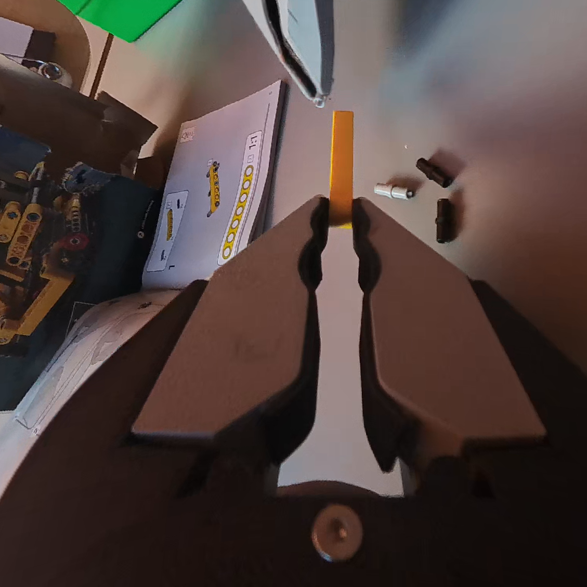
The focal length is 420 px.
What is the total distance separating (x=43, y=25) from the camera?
314 millimetres

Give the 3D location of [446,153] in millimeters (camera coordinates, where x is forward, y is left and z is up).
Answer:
(152, -61, 55)

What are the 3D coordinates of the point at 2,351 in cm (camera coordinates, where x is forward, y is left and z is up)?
(23.9, 14.5, -2.7)

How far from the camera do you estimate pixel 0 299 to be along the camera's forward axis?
23.6 centimetres

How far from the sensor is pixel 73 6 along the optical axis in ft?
1.21

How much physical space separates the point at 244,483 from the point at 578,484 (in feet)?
0.15

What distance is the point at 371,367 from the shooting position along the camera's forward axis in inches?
2.99

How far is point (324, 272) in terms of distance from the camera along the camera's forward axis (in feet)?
0.61

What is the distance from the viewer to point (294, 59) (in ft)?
0.54

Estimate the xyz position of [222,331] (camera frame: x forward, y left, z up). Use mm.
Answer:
(86, 13, -7)

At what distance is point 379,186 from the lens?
16.6cm

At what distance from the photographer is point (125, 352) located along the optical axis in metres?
0.08

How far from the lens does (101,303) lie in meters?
0.26
